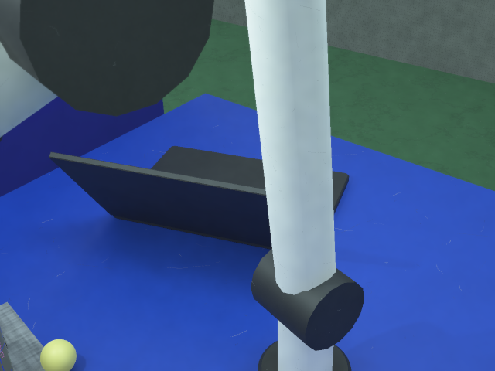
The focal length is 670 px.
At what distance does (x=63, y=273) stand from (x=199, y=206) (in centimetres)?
21.8

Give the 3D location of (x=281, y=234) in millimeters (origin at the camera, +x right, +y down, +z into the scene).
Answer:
(30, 43, 589)

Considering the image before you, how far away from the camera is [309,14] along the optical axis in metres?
0.47

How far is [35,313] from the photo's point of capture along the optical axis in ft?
2.79

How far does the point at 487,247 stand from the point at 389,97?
237.2 cm

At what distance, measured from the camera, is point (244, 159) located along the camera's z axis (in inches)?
44.85

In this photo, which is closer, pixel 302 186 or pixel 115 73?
pixel 115 73

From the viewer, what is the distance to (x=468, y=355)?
0.77 meters

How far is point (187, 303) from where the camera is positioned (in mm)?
859

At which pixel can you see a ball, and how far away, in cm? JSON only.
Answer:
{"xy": [58, 355], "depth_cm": 74.1}

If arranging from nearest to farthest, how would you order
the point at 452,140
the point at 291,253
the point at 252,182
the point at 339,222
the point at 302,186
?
the point at 302,186 → the point at 291,253 → the point at 339,222 → the point at 252,182 → the point at 452,140

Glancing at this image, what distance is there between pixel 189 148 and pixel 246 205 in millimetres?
419

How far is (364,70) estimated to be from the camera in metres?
3.50

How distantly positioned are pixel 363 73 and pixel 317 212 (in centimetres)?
301.4

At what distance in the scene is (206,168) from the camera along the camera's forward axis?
1117mm

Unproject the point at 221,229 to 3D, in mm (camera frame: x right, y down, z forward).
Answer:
(-36, 61, 927)

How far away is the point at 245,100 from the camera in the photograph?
127.27 inches

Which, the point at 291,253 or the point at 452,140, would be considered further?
the point at 452,140
